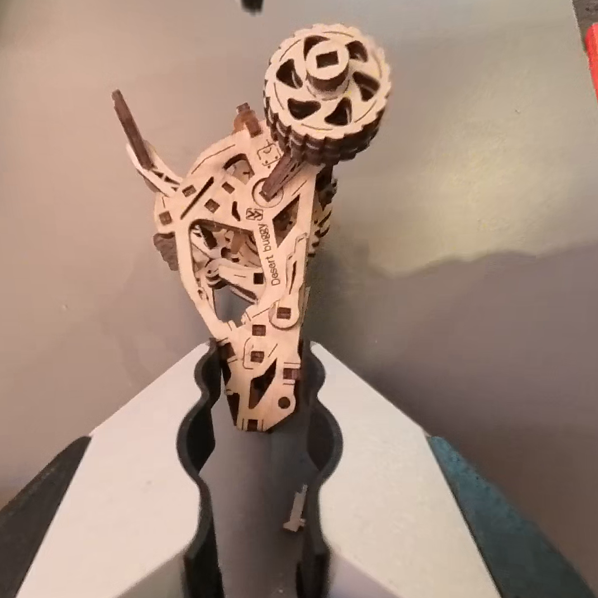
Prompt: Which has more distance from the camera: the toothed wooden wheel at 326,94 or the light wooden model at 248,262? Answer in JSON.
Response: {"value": "light wooden model"}

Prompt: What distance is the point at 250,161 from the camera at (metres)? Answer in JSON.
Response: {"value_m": 0.149}

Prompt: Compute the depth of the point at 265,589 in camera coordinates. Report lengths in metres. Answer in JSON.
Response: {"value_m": 0.133}

